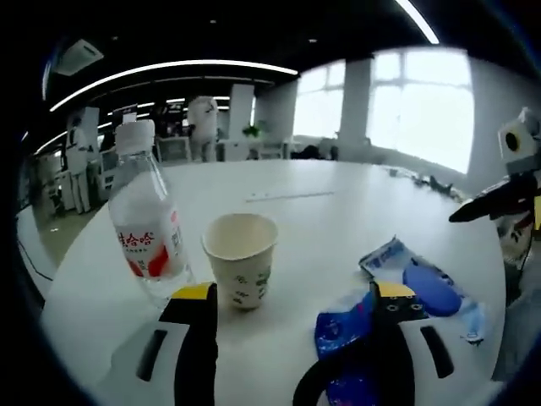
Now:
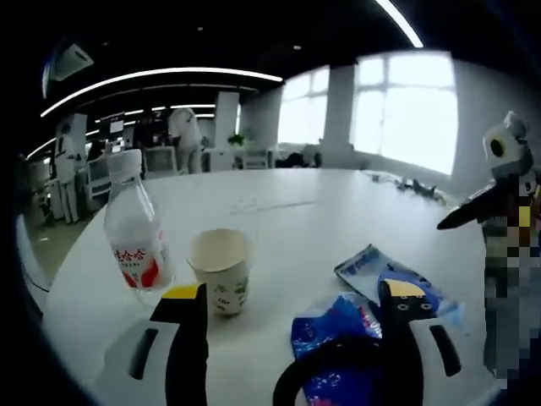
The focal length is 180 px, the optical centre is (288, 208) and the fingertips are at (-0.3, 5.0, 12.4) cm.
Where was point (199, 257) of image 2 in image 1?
[217, 243]
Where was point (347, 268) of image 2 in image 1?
[372, 260]
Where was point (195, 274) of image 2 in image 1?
[211, 263]
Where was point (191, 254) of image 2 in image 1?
[208, 239]
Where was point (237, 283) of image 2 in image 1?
[258, 274]
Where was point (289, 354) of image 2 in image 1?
[312, 353]
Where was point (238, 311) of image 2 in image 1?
[256, 305]
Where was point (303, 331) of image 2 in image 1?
[327, 327]
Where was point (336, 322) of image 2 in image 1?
[362, 319]
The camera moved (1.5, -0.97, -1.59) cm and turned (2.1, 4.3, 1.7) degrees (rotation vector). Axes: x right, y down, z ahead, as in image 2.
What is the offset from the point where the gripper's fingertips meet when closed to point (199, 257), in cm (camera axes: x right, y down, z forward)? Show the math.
Same point in image 1: (217, 243)
Lens distortion: too large to triangulate
Estimated depth ≈ 15.7 cm
Right of the camera ≈ -8.8 cm
Down from the camera ≈ 4.9 cm
From the fingertips = (right, down, depth) − fingertips = (-8.8, 4.9, 15.7) − (-0.3, 5.0, 12.4) = (-8.5, -0.1, 3.3) cm
Between the fingers? no
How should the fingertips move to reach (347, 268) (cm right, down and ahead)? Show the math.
Same point in image 1: (372, 260)
Lens distortion: too large to triangulate
Estimated depth ≈ 24.8 cm
Right of the camera ≈ 8.7 cm
Down from the camera ≈ 8.9 cm
From the fingertips = (right, down, depth) − fingertips = (8.7, 8.9, 24.8) − (-0.3, 5.0, 12.4) = (9.0, 3.9, 12.4) cm
Between the fingers? no
